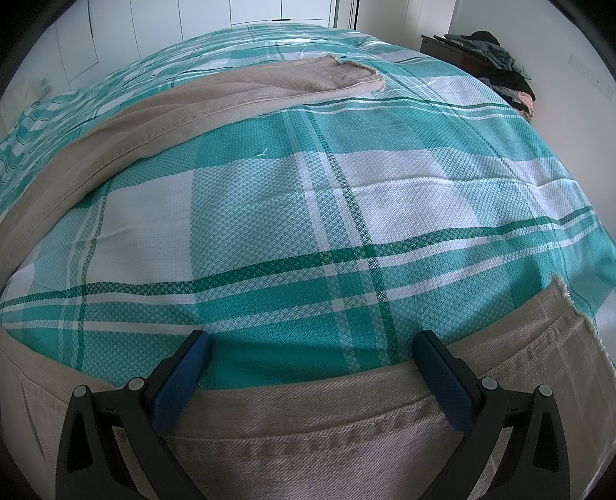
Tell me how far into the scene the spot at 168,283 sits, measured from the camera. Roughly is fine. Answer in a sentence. It's 106 millimeters away.
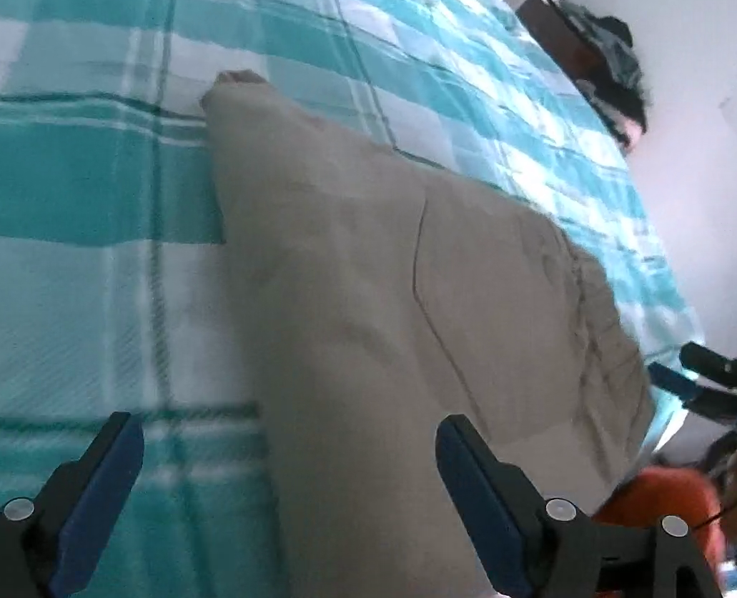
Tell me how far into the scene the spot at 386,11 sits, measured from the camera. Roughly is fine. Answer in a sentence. It's 445 millimeters away.
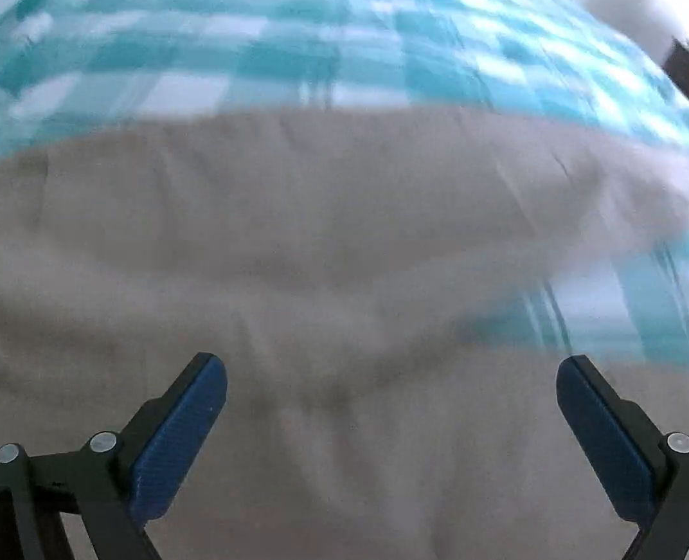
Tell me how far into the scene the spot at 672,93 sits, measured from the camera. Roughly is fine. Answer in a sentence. It's 603 millimeters away.
